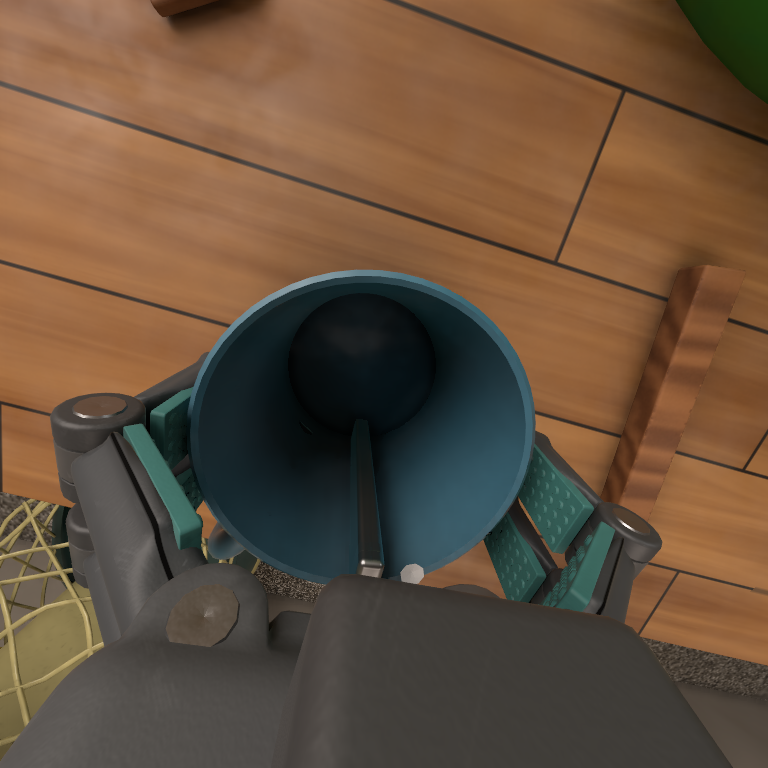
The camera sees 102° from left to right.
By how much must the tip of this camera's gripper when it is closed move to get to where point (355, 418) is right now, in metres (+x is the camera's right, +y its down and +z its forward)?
(-0.013, -0.004, 0.064)

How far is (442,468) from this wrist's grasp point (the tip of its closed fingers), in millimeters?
35

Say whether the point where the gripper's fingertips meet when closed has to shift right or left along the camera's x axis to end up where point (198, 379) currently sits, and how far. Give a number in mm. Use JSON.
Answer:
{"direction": "left", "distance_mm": 43}

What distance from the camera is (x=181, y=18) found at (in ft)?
0.505

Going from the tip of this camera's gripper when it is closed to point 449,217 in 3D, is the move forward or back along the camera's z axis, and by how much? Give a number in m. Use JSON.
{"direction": "forward", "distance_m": 0.044}

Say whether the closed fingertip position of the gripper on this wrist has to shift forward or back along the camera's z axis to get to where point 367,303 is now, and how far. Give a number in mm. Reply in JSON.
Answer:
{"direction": "forward", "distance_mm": 45}

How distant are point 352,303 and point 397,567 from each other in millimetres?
133

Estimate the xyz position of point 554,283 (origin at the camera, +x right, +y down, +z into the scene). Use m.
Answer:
(0.103, -0.061, 0.187)

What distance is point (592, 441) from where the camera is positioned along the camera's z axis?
8.38 inches

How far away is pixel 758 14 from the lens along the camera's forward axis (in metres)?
0.133

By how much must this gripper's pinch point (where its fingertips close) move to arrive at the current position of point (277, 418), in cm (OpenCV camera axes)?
(-4.7, -0.9, 2.0)

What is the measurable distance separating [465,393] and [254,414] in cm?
9.2

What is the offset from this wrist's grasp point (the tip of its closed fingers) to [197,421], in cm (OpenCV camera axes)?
(-4.5, -1.6, -5.0)

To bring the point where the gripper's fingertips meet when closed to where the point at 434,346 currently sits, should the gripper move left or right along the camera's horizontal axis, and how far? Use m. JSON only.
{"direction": "right", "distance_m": 0.036}

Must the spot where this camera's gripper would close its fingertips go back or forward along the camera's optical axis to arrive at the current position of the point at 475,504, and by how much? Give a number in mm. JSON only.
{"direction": "back", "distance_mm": 24}

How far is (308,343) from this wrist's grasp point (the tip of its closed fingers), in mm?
80

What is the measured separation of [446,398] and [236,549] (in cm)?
11.6

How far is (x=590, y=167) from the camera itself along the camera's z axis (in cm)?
17.2

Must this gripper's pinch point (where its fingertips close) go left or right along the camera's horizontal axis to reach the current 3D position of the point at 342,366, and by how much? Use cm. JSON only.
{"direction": "left", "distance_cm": 2.0}

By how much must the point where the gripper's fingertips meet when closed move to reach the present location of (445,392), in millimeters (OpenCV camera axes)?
(39, -21, 38)
